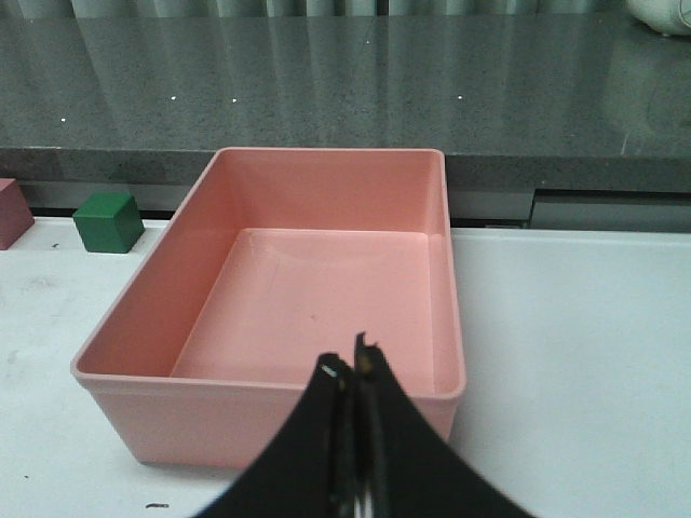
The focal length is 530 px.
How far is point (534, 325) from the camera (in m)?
0.483
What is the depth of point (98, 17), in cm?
104.1
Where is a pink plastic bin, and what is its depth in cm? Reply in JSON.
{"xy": [294, 250], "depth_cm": 58.1}
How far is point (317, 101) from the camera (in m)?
0.697
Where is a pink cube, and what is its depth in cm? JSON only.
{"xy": [17, 213], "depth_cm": 62.9}
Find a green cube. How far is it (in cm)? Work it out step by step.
Pixel: (109, 220)
Endpoints: (107, 193), (107, 251)
Apparent size = 251 - 193 = 58 px
True size ≈ 6.6 cm
Distance = focal length × true size / apparent size = 530 × 6.6 / 58 = 60.3 cm
